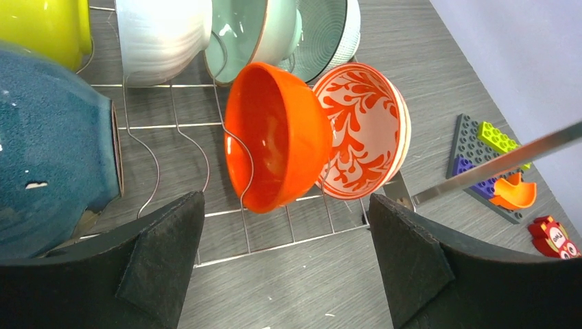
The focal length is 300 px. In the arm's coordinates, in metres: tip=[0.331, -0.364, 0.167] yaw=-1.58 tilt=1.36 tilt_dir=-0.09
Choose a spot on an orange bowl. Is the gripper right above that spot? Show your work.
Orange bowl: pixel (274, 137)
Where the gripper would land: (230, 253)
Gap right in the picture ≈ 0.014 m
Gap up in the picture ≈ 0.081 m
Picture right, in the arm's axes = (cos(yaw), sin(yaw)) = (cos(-1.58), sin(-1.58)) = (-0.009, -1.000)
Picture up, in the arm's axes = (-sin(yaw), cos(yaw)) = (1.000, -0.009)
Move = gap right · picture right + gap up · picture up = 0.014 · (-0.009, -1.000) + 0.081 · (1.000, -0.009) = (0.081, -0.015) m
New position = tip + move = (0.331, -0.364) + (0.081, -0.015) = (0.412, -0.379) m
Length of the move = √(0.081² + (-0.015)²) = 0.082 m
Lined up (within 0.02 m)? 0.082 ≥ 0.02, so no
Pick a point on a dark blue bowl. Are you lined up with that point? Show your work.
Dark blue bowl: pixel (48, 151)
Where the gripper would land: (230, 253)
Gap right in the picture ≈ -0.107 m
Gap up in the picture ≈ 0.012 m
Picture right, in the arm's axes = (cos(yaw), sin(yaw)) = (cos(-1.58), sin(-1.58)) = (-0.009, -1.000)
Picture up, in the arm's axes = (-sin(yaw), cos(yaw)) = (1.000, -0.009)
Move = gap right · picture right + gap up · picture up = -0.107 · (-0.009, -1.000) + 0.012 · (1.000, -0.009) = (0.013, 0.107) m
New position = tip + move = (0.331, -0.364) + (0.013, 0.107) = (0.344, -0.257) m
Length of the move = √(0.013² + 0.107²) = 0.108 m
Lined up (within 0.02 m)? 0.108 ≥ 0.02, so no
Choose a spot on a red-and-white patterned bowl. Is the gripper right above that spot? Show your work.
Red-and-white patterned bowl: pixel (364, 130)
Where the gripper would land: (230, 253)
Gap right in the picture ≈ 0.105 m
Gap up in the picture ≈ 0.110 m
Picture right, in the arm's axes = (cos(yaw), sin(yaw)) = (cos(-1.58), sin(-1.58)) = (-0.009, -1.000)
Picture up, in the arm's axes = (-sin(yaw), cos(yaw)) = (1.000, -0.009)
Move = gap right · picture right + gap up · picture up = 0.105 · (-0.009, -1.000) + 0.110 · (1.000, -0.009) = (0.109, -0.106) m
New position = tip + move = (0.331, -0.364) + (0.109, -0.106) = (0.440, -0.470) m
Length of the move = √(0.109² + (-0.106)²) = 0.152 m
Lined up (within 0.02 m)? 0.152 ≥ 0.02, so no
